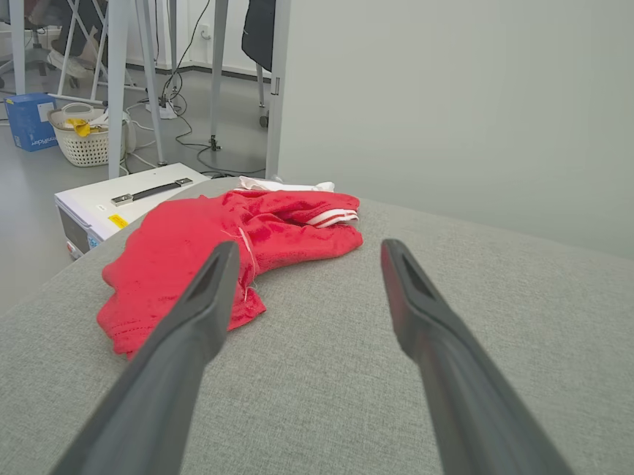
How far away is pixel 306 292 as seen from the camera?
296mm

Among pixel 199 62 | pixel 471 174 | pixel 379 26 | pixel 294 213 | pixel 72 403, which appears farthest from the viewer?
pixel 199 62

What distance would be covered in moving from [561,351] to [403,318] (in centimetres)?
25.8

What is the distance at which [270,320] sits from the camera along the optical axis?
26.7cm

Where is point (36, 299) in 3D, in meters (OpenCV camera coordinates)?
(-0.224, 0.050, 0.268)

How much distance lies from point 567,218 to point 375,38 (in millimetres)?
442

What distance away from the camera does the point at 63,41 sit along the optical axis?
67.31 inches

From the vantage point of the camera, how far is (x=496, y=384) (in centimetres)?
6.7

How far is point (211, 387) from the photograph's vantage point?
0.22 metres

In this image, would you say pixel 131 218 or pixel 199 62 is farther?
pixel 199 62

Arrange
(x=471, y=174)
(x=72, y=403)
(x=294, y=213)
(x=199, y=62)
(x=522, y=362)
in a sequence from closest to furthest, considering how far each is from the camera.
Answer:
(x=72, y=403) → (x=522, y=362) → (x=294, y=213) → (x=471, y=174) → (x=199, y=62)

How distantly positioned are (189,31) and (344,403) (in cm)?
267.8

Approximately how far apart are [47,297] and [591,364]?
1.377ft

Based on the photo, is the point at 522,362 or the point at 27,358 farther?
the point at 522,362

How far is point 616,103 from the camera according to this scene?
52.1cm

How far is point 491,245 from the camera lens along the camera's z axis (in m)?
0.40

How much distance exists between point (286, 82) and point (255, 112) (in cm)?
137.9

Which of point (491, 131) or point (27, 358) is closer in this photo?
point (27, 358)

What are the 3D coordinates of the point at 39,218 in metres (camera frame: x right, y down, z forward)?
(-0.753, -0.052, 0.910)

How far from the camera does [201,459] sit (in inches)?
7.37

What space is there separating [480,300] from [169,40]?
2486 millimetres

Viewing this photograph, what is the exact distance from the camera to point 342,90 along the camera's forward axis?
0.63 meters

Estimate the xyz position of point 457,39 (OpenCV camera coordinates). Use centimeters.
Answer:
(21.4, -30.4, 54.3)
